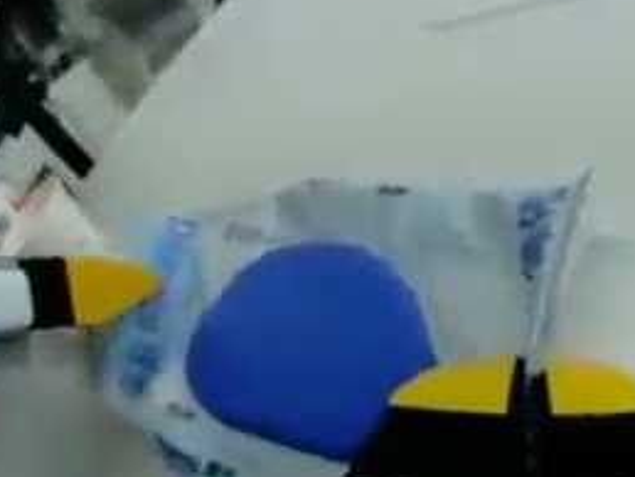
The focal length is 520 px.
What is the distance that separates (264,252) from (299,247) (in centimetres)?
2.6

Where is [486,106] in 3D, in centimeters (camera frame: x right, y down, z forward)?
(7.1, -5.6, 20.9)

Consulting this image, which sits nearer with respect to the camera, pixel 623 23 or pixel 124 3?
pixel 623 23

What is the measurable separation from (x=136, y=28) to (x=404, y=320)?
2187 mm

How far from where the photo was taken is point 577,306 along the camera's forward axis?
5.32 inches

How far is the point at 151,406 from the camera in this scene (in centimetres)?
22.1

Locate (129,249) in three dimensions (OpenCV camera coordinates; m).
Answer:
(-0.139, 0.014, 0.364)

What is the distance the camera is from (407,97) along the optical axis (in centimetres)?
25.2

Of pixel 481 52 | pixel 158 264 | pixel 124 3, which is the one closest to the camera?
pixel 481 52

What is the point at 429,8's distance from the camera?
0.978 ft

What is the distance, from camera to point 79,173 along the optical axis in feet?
2.299

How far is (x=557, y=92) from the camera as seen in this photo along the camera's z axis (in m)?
0.187

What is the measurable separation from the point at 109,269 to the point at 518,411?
172 millimetres

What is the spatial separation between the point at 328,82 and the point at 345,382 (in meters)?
0.212

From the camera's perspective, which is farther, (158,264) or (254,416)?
(158,264)

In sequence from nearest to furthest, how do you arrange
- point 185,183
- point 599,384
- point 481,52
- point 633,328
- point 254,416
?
point 599,384 < point 633,328 < point 254,416 < point 481,52 < point 185,183

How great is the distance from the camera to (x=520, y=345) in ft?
0.420

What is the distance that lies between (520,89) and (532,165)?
0.152ft

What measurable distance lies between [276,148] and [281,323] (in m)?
0.146

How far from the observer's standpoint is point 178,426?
8.08 inches

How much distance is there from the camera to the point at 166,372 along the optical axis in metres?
0.230

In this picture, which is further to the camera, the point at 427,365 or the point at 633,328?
the point at 427,365

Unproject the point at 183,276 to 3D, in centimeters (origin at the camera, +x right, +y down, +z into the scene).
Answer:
(-6.7, 2.0, 25.3)
